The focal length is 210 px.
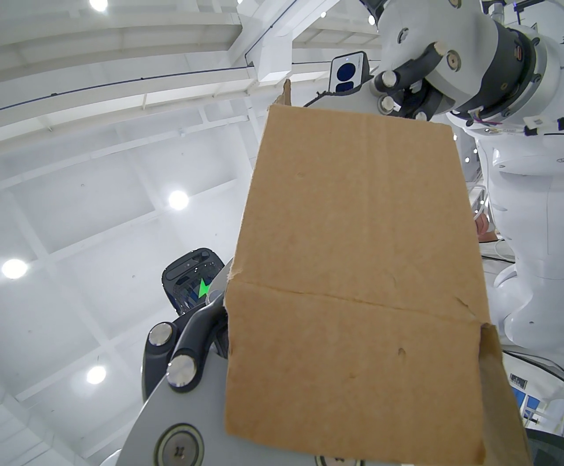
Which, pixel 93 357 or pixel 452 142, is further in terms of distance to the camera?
pixel 93 357

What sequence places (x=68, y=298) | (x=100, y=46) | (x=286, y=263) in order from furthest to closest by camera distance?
(x=68, y=298) → (x=100, y=46) → (x=286, y=263)

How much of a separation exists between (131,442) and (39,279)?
3.772 m

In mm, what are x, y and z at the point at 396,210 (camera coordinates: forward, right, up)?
(64, 39, 4)

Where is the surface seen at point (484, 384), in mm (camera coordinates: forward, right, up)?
(46, 55, -41)

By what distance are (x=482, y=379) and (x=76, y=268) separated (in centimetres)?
359.3

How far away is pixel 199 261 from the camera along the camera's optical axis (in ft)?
1.630

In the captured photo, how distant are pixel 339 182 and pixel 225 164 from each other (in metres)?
3.102

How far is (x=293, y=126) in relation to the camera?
7.5 cm

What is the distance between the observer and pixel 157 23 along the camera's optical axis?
2235 mm

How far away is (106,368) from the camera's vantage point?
2833 mm

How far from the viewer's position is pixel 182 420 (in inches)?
2.06

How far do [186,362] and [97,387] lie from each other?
4.302m

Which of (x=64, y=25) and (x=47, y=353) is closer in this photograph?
(x=64, y=25)

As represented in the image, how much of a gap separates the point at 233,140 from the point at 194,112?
1.990 feet

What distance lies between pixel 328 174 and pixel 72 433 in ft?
16.608

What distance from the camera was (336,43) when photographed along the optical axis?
327.6 centimetres

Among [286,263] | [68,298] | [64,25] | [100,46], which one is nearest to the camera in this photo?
[286,263]

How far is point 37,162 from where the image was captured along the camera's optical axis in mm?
2369

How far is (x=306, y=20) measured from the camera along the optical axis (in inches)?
89.46

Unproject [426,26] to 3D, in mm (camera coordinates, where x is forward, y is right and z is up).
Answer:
(101, 85, 105)

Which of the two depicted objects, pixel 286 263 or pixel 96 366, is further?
pixel 96 366

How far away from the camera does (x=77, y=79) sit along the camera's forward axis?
2.353 m
